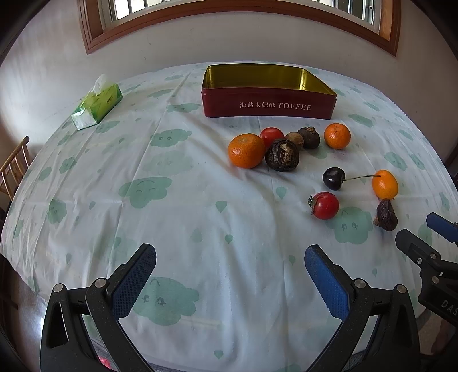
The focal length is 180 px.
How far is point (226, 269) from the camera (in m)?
0.138
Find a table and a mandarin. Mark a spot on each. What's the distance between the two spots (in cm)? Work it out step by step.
Table: pixel (143, 214), depth ≈ 17.1 cm
Mandarin: pixel (246, 151), depth ≈ 17.9 cm
Offset across the image ≈ 12.8 cm
Depth offset = 17.9 − 17.1 = 0.8 cm
Distance = √(offset across the image² + depth offset²) = √(12.8² + 0.8²) = 12.8 cm
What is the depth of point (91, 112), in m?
0.284
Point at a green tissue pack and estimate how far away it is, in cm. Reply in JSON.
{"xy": [97, 103], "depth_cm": 29.2}
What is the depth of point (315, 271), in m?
0.088
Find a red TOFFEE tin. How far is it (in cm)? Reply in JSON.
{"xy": [268, 107], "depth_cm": 25.5}
